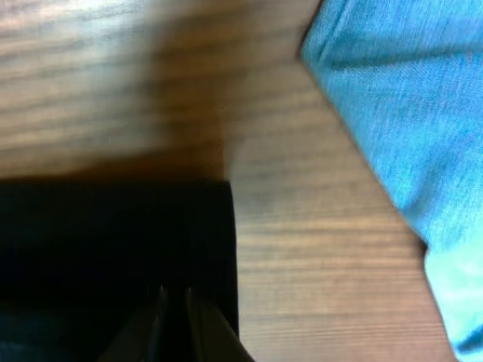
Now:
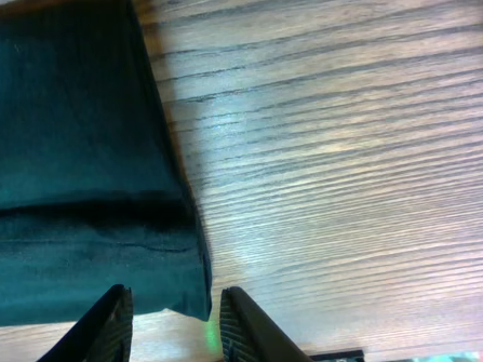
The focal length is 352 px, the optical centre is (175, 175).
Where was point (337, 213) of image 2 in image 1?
[324, 355]
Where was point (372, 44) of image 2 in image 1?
[348, 256]
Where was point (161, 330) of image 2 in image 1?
out of view
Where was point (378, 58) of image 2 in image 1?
[352, 263]
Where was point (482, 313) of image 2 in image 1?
out of view
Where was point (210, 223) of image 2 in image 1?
hidden
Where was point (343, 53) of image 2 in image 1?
[330, 258]
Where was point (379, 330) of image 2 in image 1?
out of view
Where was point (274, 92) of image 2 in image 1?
[287, 273]
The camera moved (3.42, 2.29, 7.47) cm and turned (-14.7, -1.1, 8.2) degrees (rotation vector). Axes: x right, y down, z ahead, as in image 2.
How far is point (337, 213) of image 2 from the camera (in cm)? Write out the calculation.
Same point in image 1: (324, 355)
Lens distortion: small
With the camera's turn undone = (324, 355) rotated by (14.7, 1.1, -8.2) degrees = (336, 233)
Disparity in y = 233 − 213 = 20 px
Pixels from centre = 233 − 175 = 58 px
Depth = (focal length × move down − pixels from centre × move ahead) / disparity = (352 × 2.29 − 58 × 7.47) / 20 = (806.08 − 433.26) / 20 = 372.82 / 20 = 18.6 cm
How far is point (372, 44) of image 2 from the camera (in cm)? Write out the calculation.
Same point in image 1: (348, 256)
Lens distortion: small
With the camera's turn undone = (348, 256) rotated by (14.7, 1.1, -8.2) degrees = (357, 139)
Disparity in y = 139 − 44 = 95 px
Pixels from centre = 139 − 175 = -36 px
Depth = (focal length × move down − pixels from centre × move ahead) / disparity = (352 × 2.29 − (-36) × 7.47) / 95 = (806.08 − (-268.92)) / 95 = 1075 / 95 = 11.3 cm
